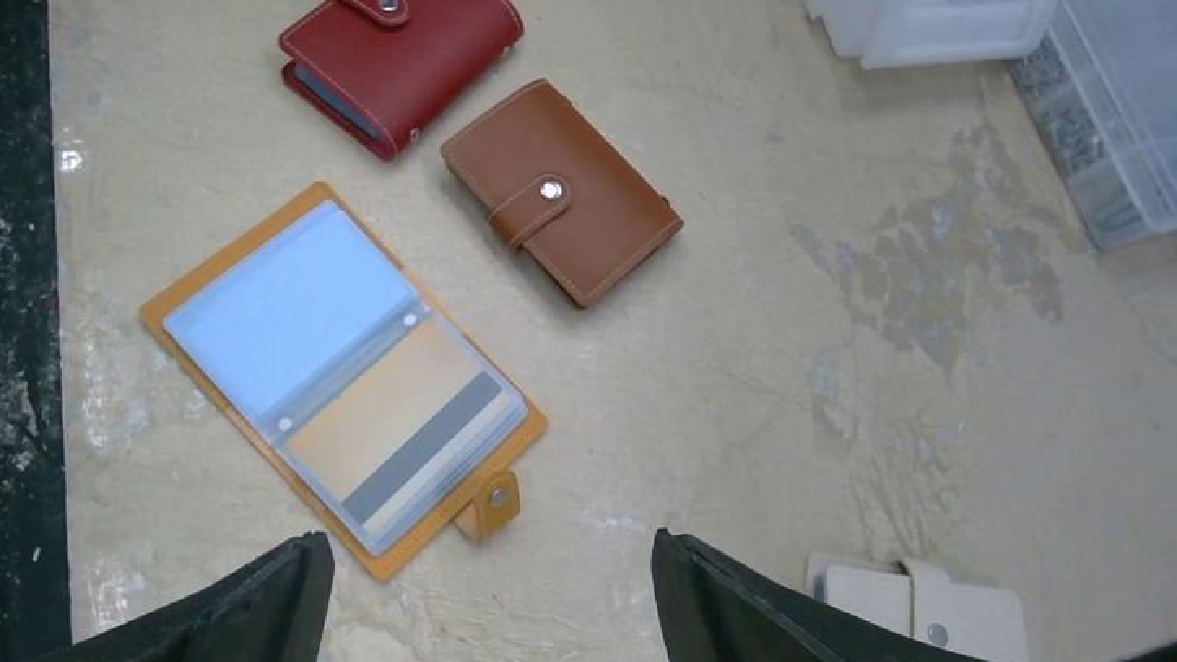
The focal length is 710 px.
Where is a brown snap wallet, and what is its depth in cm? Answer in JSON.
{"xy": [577, 210], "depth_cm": 33.8}
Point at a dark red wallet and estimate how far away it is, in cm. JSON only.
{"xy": [390, 49], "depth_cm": 34.0}
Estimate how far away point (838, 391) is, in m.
0.36
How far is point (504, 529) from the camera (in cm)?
31.5
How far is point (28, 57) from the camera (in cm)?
32.9
